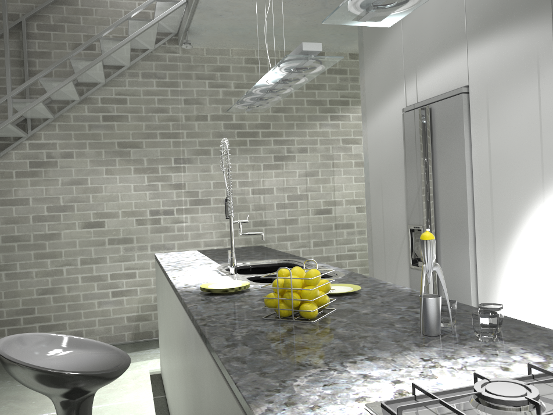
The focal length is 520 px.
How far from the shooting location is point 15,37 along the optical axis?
4.89 meters

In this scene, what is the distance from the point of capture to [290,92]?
10.6 feet

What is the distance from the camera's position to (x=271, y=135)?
5.60 metres

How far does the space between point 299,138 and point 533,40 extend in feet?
10.4

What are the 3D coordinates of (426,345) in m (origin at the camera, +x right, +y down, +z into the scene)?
(0.39, 0.35, 1.32)

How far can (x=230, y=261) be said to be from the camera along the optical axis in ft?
9.06

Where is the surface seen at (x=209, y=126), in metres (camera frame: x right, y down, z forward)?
(-0.70, -0.85, 5.41)

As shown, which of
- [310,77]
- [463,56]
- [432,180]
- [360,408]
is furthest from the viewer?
[432,180]

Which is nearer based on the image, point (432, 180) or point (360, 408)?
point (360, 408)

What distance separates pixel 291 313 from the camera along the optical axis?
169 cm

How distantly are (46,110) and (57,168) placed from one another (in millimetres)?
674

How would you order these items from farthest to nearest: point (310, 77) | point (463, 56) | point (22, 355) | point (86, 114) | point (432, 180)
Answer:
point (86, 114)
point (432, 180)
point (463, 56)
point (310, 77)
point (22, 355)

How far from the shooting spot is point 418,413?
899 millimetres

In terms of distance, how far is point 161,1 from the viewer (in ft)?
14.5

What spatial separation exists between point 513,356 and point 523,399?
361 mm

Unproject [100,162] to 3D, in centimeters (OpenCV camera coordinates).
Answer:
(-174, -45, 511)

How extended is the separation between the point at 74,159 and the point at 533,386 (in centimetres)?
485

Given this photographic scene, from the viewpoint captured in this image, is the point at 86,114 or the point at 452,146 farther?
the point at 86,114

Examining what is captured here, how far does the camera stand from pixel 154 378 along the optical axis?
4.10m

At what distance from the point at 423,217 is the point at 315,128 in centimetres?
235

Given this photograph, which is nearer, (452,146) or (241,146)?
(452,146)

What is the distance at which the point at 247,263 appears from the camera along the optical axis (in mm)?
3288

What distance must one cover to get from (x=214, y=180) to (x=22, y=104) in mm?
1942
